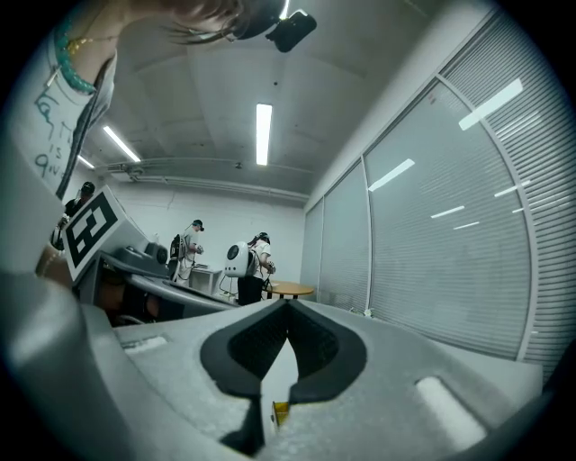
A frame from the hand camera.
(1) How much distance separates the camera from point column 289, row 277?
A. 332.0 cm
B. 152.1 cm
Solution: A. 332.0 cm
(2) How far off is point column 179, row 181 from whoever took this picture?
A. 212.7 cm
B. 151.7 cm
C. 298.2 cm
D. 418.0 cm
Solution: C. 298.2 cm
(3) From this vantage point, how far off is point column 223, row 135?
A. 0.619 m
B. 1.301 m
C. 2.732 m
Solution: C. 2.732 m
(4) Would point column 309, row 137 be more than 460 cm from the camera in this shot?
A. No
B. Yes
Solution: A. No
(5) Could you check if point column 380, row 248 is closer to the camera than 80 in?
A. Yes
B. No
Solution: A. Yes
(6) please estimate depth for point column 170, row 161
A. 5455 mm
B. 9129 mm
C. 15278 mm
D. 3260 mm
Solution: D. 3260 mm
